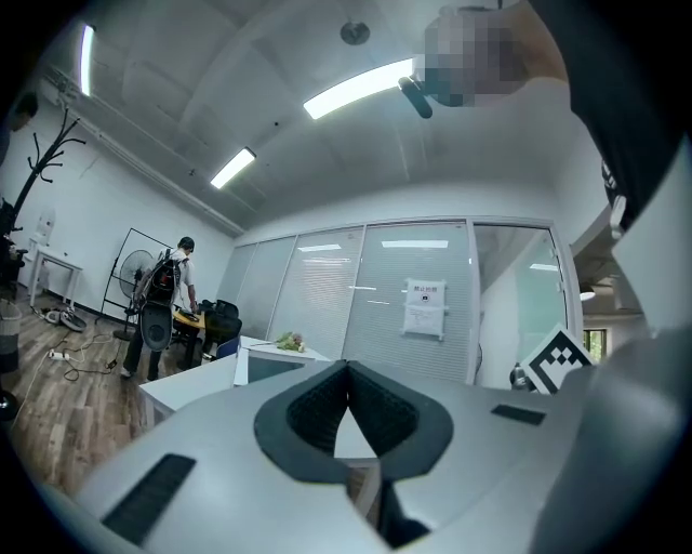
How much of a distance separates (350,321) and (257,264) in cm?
227.7

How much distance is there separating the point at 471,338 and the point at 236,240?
5.114 meters

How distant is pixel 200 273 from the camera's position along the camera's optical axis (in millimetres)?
3166

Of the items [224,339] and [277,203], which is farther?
[277,203]

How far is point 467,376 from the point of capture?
1.052 m

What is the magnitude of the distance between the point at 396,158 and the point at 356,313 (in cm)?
249.4

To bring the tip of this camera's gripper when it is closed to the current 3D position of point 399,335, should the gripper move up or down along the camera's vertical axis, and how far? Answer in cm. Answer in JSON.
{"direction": "down", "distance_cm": 49.2}

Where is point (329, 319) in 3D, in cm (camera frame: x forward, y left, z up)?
(181.9, 18.9, -48.1)

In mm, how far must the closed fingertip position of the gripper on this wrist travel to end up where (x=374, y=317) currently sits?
1554

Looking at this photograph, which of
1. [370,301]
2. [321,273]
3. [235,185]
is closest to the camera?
[370,301]

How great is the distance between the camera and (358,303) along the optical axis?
172.9cm

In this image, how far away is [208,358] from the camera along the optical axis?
1281 mm

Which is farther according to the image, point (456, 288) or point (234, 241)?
point (234, 241)

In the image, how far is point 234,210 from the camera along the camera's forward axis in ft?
11.996

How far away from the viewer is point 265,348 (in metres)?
0.763

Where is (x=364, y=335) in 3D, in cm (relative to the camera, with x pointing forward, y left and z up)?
(157.8, -19.1, -58.6)

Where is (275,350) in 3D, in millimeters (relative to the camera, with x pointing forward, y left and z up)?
(792, 378, -388)

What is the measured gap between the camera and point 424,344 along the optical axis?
1.312 meters

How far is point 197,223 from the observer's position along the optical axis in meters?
3.036

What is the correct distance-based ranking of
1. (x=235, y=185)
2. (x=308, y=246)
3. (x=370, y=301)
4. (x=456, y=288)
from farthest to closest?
(x=235, y=185), (x=308, y=246), (x=370, y=301), (x=456, y=288)

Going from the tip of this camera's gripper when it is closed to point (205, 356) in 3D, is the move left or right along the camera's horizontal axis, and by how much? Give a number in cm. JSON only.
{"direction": "left", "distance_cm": 144.7}

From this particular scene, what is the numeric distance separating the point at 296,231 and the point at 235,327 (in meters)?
1.782

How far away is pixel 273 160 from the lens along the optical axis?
270.5 cm

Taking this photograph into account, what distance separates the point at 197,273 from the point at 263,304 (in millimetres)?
2357

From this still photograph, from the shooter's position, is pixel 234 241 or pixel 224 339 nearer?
pixel 224 339

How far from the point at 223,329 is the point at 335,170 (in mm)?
3189

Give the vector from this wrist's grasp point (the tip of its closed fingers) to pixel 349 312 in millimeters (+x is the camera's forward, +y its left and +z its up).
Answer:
(1629, -34, -321)
